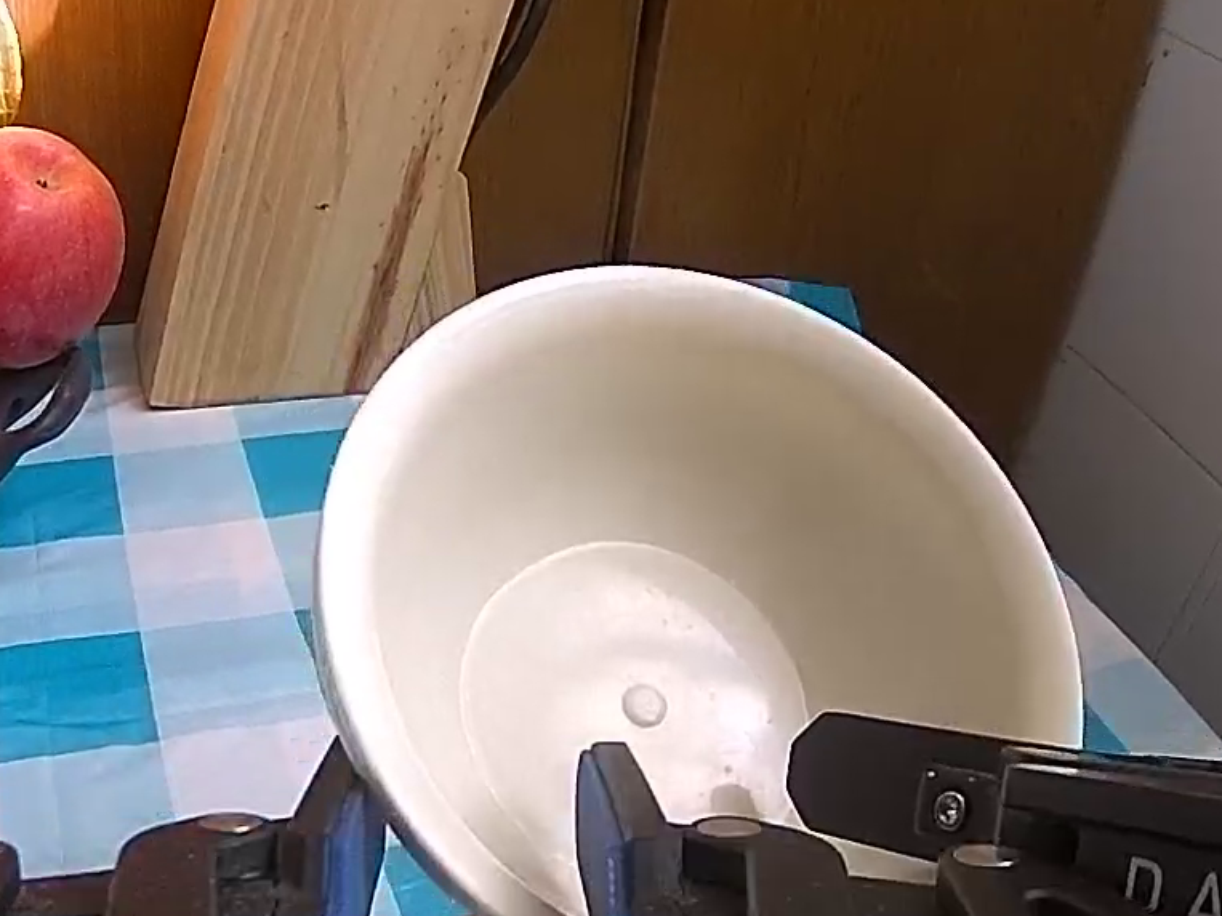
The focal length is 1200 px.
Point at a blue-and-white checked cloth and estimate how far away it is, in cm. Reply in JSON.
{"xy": [72, 660], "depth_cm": 39.1}
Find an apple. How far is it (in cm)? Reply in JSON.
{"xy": [10, 226], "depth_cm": 36.1}
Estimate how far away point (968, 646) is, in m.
0.175
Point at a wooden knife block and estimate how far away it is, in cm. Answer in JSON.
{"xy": [313, 197], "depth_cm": 49.1}
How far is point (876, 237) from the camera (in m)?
0.691
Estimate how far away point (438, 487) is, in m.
0.165
